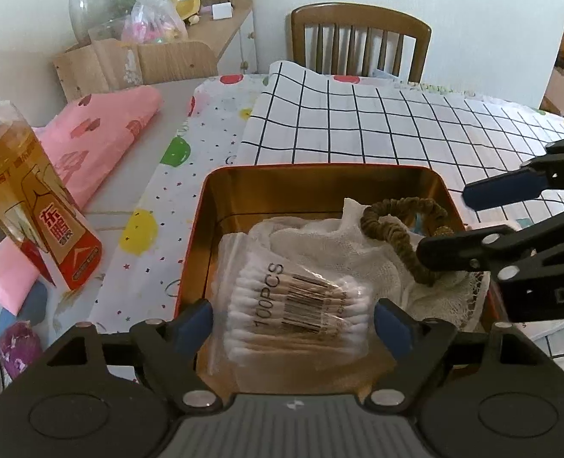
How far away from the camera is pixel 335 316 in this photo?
13.3 cm

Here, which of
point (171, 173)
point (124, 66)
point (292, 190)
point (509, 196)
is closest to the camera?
point (509, 196)

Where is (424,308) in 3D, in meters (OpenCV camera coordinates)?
(0.080, 0.045, 0.164)

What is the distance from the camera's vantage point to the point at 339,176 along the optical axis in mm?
242

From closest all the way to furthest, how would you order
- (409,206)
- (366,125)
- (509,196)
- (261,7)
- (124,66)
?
(509,196) < (409,206) < (366,125) < (124,66) < (261,7)

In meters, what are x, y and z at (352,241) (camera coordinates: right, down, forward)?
(0.042, 0.007, 0.189)

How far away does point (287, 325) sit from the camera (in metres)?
0.13

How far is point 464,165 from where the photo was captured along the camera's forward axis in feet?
1.08

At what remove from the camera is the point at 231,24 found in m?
0.69

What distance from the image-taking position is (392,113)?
398mm

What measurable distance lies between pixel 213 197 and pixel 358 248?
11.5 cm

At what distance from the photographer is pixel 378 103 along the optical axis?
413 mm

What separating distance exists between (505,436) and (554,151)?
0.532 feet

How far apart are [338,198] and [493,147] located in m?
0.27

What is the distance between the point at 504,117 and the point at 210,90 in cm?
47.1

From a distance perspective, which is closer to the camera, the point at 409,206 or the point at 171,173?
the point at 409,206

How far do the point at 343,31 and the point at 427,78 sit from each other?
391mm

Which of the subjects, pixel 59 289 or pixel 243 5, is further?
pixel 243 5

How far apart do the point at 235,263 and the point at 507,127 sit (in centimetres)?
47.4

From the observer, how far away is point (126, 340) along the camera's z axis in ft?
0.28

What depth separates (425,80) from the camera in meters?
1.06

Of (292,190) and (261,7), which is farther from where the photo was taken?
(261,7)

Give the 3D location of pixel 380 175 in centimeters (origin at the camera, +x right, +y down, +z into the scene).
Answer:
(7.6, -4.2, 23.9)
